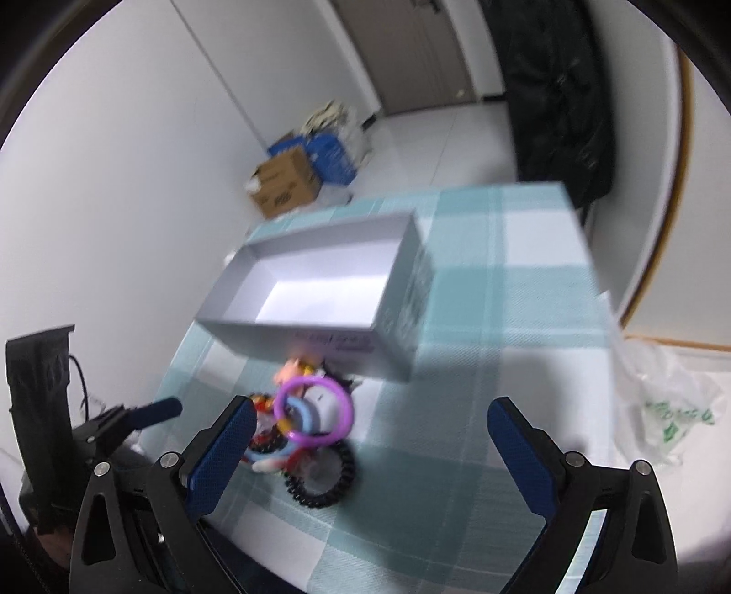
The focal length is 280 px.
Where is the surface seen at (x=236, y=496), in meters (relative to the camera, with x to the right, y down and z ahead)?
(-0.103, 0.135, 0.161)

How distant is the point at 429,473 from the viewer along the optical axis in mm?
136

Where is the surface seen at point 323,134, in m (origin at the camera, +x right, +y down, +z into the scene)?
(-0.262, -0.945, 1.223)

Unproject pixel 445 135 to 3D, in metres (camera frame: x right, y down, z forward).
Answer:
(0.428, -1.093, 1.410)

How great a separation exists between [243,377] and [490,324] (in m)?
0.211

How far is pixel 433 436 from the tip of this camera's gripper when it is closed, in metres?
0.049

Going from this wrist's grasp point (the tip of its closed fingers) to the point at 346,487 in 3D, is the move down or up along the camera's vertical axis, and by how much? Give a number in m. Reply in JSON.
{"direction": "down", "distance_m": 0.063}

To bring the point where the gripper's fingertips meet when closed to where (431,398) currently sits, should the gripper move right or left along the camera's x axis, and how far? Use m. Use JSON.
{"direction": "right", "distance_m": 0.033}

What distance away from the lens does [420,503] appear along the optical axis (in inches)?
4.98

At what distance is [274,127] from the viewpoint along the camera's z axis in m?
1.171

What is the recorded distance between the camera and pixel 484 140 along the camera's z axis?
1225mm

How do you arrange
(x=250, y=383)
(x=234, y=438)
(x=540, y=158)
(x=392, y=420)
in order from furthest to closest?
1. (x=540, y=158)
2. (x=250, y=383)
3. (x=392, y=420)
4. (x=234, y=438)

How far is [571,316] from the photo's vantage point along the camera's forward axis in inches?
6.04

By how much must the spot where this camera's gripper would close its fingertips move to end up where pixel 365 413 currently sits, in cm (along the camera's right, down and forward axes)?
(-0.7, 2.5, 4.4)

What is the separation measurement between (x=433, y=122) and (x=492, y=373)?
2.064m

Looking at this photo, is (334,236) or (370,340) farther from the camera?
(334,236)

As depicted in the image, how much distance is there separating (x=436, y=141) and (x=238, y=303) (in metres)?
1.597

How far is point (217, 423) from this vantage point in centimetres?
8.0

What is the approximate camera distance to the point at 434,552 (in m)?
0.106

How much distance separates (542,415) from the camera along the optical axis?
129 millimetres

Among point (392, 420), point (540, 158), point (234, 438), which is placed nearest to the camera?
point (234, 438)

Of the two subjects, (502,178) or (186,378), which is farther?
(502,178)

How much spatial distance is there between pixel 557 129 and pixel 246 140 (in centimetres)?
128.3

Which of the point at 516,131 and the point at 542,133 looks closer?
the point at 542,133

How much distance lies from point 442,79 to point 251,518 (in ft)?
8.483

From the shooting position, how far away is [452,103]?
1.767 meters

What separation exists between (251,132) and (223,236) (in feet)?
1.794
